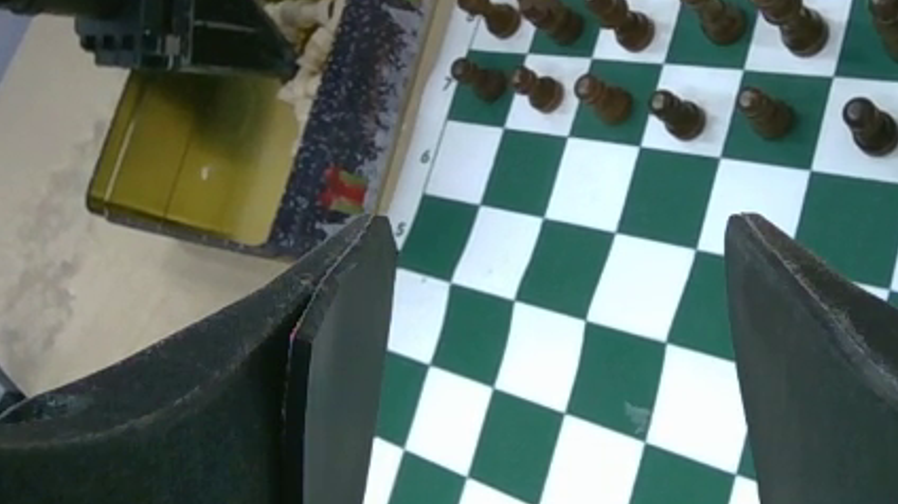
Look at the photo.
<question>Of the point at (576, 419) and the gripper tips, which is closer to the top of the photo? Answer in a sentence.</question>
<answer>The gripper tips are nearer the top of the photo than the point at (576, 419).</answer>
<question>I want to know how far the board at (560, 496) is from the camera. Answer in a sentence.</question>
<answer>The distance between the lens and the board is 13.7 inches.</answer>
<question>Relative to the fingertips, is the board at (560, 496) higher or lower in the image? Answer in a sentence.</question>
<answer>In the image, the board at (560, 496) appears lower than the fingertips.</answer>
